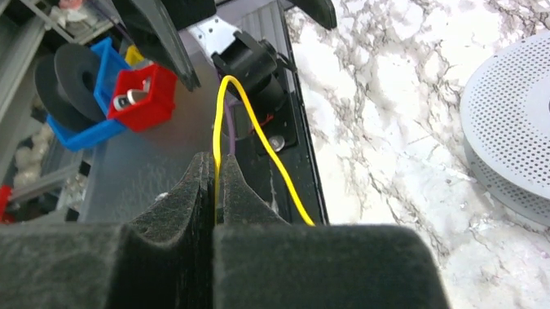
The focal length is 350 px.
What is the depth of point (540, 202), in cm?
34.6
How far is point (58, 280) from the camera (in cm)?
3.1
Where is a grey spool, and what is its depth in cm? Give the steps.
Location: (518, 96)
Opposite edges: (517, 42), (517, 212)
Size in the image = 212 − 42 = 170 px
Real size ≈ 18.0 cm
Distance from the camera = focal length × real size ÷ size in the image = 350 × 18.0 ÷ 170 = 37.1 cm
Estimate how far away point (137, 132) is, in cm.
78.7
